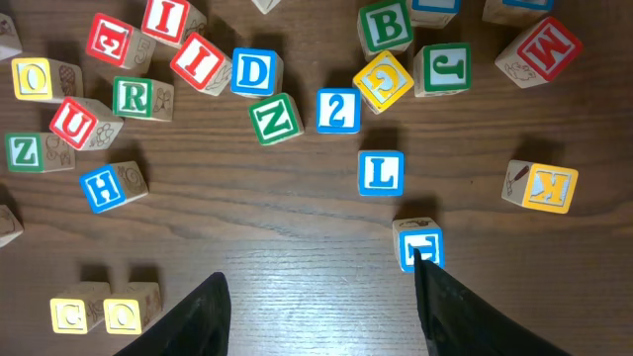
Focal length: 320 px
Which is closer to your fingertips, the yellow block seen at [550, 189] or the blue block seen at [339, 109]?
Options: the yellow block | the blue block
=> the blue block
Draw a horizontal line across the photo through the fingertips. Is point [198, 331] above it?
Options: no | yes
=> no
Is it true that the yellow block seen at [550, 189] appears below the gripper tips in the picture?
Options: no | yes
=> no
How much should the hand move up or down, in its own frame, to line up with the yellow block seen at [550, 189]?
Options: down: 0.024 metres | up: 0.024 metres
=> down: 0.024 metres
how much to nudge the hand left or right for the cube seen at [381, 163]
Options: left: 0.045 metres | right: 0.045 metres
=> right: 0.045 metres
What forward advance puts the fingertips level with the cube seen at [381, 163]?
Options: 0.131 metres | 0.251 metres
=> 0.131 metres
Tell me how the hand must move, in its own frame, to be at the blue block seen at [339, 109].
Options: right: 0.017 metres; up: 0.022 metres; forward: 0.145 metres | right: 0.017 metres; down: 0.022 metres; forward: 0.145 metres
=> right: 0.017 metres; up: 0.022 metres; forward: 0.145 metres
